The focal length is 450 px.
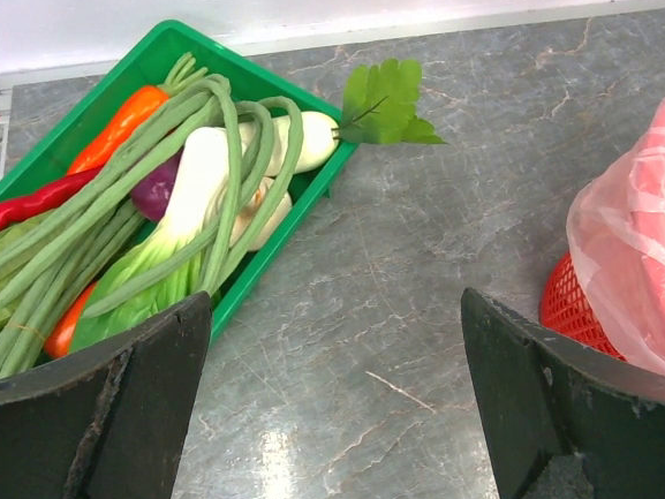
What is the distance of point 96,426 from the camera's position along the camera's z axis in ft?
0.27

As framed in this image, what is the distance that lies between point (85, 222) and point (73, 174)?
91 millimetres

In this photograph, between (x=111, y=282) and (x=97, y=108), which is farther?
(x=97, y=108)

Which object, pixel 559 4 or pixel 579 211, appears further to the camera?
pixel 559 4

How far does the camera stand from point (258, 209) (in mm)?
357

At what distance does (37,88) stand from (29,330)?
314 mm

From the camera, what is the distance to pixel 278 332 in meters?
0.42

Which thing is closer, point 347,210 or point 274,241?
point 274,241

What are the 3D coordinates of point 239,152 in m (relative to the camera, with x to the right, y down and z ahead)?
(-0.072, -0.074, 0.348)

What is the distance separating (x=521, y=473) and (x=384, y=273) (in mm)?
333

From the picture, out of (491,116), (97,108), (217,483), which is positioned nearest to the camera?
(217,483)

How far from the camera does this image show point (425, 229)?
1.464 ft

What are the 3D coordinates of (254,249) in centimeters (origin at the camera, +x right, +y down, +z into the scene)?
(-6.9, 0.0, 39.8)

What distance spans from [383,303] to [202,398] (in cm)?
18.2

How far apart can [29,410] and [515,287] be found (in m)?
0.42

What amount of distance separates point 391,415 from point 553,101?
0.38 meters

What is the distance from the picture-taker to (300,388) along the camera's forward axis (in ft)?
1.31

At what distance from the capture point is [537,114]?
48.7 cm

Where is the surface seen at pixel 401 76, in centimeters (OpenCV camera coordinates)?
(5.3, -13.3, 34.4)

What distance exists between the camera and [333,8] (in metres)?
0.52

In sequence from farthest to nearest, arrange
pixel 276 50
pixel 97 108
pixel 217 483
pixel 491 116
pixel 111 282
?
1. pixel 276 50
2. pixel 491 116
3. pixel 97 108
4. pixel 217 483
5. pixel 111 282

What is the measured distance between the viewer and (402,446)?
0.38 metres

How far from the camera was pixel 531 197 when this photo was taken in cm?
45.5
